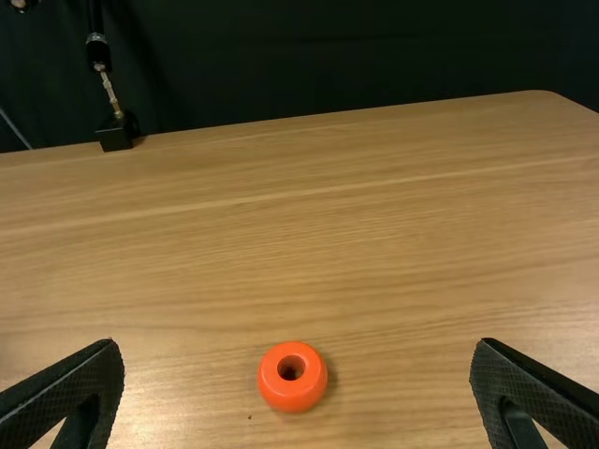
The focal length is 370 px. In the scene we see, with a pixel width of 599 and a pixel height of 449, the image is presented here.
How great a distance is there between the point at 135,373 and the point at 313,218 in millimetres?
211

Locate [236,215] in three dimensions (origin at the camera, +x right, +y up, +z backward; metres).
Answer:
(-0.061, 0.011, -0.392)

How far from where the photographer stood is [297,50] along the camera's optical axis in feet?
2.04

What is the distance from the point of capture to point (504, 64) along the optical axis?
63.2cm

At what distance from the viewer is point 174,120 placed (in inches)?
27.36

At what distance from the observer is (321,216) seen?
0.38m

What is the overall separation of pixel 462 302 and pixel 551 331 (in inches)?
2.29

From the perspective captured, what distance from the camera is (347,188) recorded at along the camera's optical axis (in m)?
0.41

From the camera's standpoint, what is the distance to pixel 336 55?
62.7 cm

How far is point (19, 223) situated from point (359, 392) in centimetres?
42.7

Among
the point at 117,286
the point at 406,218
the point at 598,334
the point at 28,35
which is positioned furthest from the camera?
the point at 28,35

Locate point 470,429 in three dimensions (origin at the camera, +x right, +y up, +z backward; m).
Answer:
(0.100, -0.116, -0.204)

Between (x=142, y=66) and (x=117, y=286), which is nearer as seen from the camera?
(x=117, y=286)

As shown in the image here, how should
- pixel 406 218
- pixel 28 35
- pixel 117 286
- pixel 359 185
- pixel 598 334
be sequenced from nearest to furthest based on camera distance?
pixel 598 334, pixel 117 286, pixel 406 218, pixel 359 185, pixel 28 35

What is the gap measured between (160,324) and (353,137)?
0.36 meters

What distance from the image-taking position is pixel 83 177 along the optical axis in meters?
0.50

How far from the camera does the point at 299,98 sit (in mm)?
671

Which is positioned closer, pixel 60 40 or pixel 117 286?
pixel 117 286

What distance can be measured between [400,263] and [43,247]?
1.190 feet

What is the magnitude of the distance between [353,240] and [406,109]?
332 millimetres

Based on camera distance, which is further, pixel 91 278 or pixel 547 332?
pixel 91 278

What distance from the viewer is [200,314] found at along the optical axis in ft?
0.95

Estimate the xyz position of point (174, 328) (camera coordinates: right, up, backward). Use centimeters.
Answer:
(-9.2, -8.0, -28.1)
